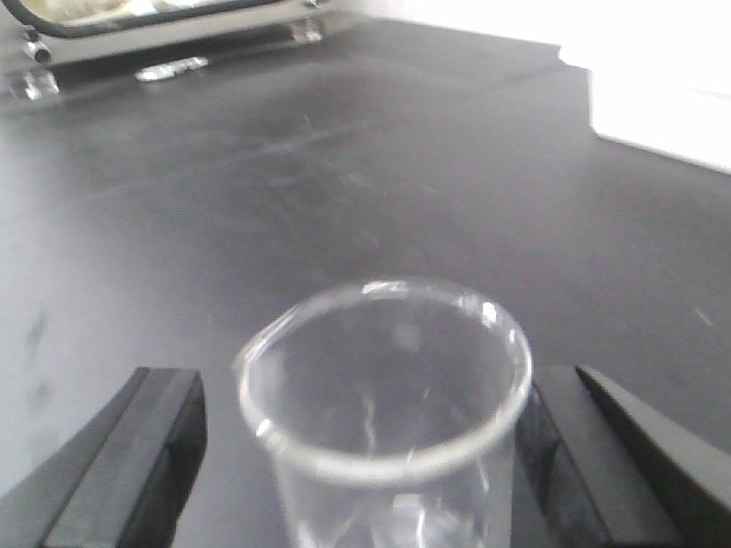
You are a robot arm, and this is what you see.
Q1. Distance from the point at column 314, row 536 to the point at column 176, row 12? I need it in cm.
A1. around 71.9 cm

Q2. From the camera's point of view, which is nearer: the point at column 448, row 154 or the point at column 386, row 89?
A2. the point at column 448, row 154

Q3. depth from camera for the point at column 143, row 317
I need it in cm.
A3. around 28.0 cm

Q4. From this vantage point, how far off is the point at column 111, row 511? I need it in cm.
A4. around 7.4 cm

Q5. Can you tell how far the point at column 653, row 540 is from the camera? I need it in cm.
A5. around 7.1 cm

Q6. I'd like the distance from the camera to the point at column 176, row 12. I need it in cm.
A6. around 70.8 cm

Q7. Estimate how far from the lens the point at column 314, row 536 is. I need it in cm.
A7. around 14.0 cm

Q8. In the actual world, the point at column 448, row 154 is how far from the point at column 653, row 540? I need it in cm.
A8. around 38.1 cm

